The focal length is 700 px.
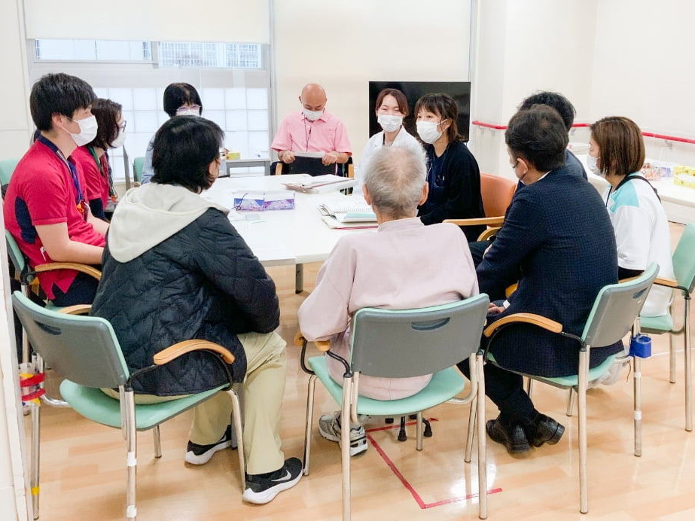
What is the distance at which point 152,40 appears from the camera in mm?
5624

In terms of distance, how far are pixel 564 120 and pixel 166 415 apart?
2.24 m

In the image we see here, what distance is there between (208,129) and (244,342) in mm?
711

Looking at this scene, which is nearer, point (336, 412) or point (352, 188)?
point (336, 412)

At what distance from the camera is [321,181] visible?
407cm

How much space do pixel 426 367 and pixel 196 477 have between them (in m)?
1.03

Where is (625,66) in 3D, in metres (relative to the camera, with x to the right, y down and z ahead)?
(2.61, -1.82, 6.55)

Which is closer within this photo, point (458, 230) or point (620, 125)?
point (458, 230)

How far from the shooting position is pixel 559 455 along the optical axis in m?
2.68

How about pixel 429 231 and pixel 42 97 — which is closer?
pixel 429 231

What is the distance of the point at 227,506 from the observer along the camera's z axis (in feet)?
7.70

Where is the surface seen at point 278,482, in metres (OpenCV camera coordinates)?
(-0.24, 0.77, 2.41)

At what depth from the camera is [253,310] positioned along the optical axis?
86.5 inches

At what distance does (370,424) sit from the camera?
9.51ft

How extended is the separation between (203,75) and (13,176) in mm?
3531

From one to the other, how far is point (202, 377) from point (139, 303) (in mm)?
298

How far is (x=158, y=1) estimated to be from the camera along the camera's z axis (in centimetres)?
557

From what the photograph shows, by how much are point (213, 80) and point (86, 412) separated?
14.6 feet

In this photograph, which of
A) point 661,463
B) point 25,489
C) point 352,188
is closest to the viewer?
point 25,489

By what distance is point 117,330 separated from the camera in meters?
2.06

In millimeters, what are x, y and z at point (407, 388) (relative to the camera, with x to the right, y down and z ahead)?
(184, 390, 2135)

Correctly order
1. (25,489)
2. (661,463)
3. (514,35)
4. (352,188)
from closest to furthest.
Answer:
(25,489) < (661,463) < (352,188) < (514,35)

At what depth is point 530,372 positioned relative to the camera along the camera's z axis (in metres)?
2.36
